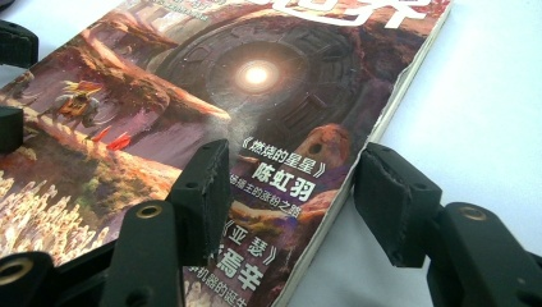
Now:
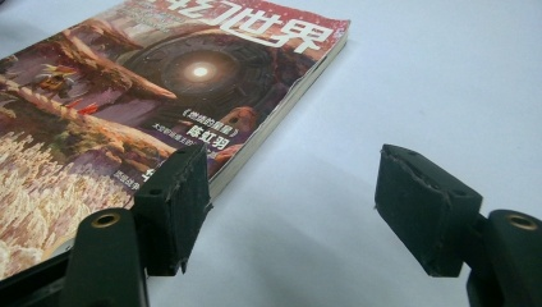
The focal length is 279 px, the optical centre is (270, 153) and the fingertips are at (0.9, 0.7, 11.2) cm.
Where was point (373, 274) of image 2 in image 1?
out of view
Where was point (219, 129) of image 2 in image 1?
[296, 166]
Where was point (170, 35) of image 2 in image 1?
[210, 23]
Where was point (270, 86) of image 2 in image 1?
[360, 86]
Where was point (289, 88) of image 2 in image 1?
[393, 85]
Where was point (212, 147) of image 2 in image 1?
[291, 197]
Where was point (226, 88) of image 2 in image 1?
[297, 99]
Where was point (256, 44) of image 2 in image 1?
[326, 25]
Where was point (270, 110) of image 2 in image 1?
[370, 125]
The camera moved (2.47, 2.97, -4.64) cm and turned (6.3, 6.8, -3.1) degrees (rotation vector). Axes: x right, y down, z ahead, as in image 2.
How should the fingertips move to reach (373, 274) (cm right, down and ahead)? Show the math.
In image 1: out of view, so can't triangulate
Depth by eye ~ 11.7 cm
Right of the camera = (x - centre x) * depth / focal length = (373 - 270) * 11.7 / 279 = 4.3 cm
Down from the camera = (y - centre y) * depth / focal length = (274 - 153) * 11.7 / 279 = 5.1 cm
Offset = (right, down, depth) - fingertips = (4.3, 5.1, 11.7) - (0.9, 0.7, 11.2) = (3.4, 4.4, 0.5) cm
Between the fingers? no
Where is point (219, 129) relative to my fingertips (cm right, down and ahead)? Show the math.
In image 1: (296, 166)
Lens distortion: small
Without the rotation = (296, 166) rotated by (-6.3, -6.8, 3.1) degrees = (261, 197)
Parallax in y = 197 - 129 = 68 px
Pixels from centre = 197 - 153 = 44 px
Depth = (focal length * move down - pixels from centre * move ahead) / parallax = (279 * 2.97 - 44 * (-4.64)) / 68 = (828.63 - (-204.16)) / 68 = 1032.79 / 68 = 15.2 cm
Right of the camera = (x - centre x) * depth / focal length = (219 - 270) * 15.2 / 279 = -2.8 cm
Down from the camera = (y - centre y) * depth / focal length = (129 - 153) * 15.2 / 279 = -1.3 cm
Offset = (right, down, depth) - fingertips = (-2.8, -1.3, 15.2) - (0.9, 0.7, 11.2) = (-3.7, -2.0, 4.0) cm
Between the fingers? no
